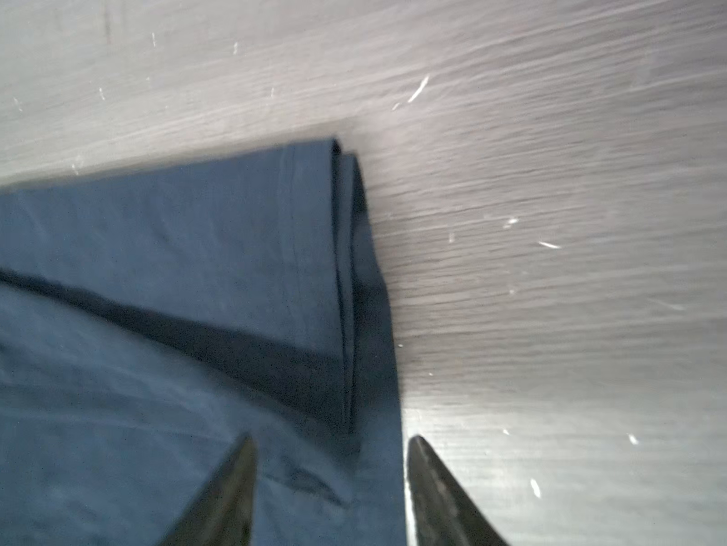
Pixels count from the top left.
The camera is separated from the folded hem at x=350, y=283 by 145 mm.
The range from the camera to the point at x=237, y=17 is 162 mm.
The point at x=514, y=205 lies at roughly 141 mm from the camera.
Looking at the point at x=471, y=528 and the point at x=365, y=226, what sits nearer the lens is the point at x=471, y=528.
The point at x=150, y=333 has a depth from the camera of 154 mm.
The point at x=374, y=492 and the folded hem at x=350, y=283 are 94 mm apart.
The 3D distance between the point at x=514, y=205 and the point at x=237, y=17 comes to 171 mm.
